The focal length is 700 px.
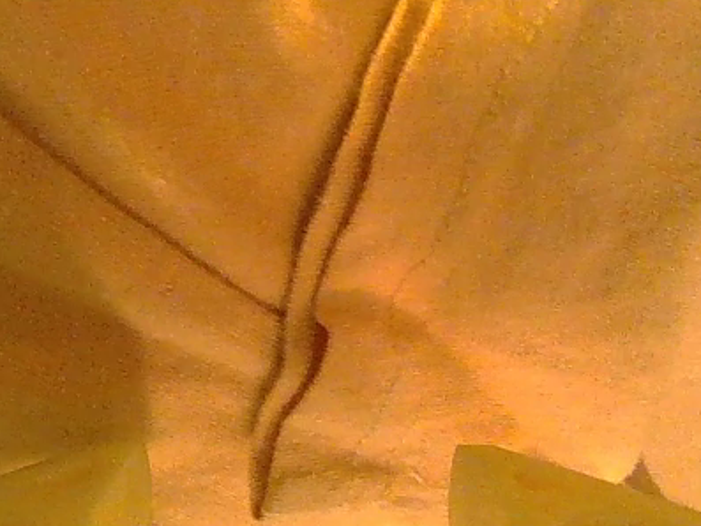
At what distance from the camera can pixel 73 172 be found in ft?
0.271

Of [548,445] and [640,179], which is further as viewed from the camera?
[548,445]

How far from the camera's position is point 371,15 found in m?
0.084

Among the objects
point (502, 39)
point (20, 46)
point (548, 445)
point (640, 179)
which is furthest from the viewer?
point (548, 445)

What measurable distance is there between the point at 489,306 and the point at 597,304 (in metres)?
0.021

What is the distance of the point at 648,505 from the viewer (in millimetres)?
77

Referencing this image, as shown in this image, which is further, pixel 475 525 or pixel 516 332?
pixel 516 332

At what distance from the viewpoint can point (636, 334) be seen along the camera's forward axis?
0.132 meters

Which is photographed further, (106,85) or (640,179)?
(640,179)

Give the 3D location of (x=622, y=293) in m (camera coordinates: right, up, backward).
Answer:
(0.047, -0.005, -0.125)

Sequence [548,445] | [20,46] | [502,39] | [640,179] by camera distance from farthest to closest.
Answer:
[548,445] → [640,179] → [502,39] → [20,46]

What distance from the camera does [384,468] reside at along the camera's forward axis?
0.127 metres

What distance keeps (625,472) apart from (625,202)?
0.068 metres

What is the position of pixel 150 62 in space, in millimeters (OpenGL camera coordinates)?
(-23, 23, -78)

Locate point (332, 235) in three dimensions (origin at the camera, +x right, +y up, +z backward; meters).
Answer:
(-0.003, 0.004, -0.099)

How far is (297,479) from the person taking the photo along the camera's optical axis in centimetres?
12.0

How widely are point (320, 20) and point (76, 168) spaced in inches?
1.37

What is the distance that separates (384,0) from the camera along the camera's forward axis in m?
0.084

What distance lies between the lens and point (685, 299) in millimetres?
138

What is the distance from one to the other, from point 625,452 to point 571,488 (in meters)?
0.080

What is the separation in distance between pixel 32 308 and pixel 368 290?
0.048 m

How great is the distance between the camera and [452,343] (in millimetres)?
118
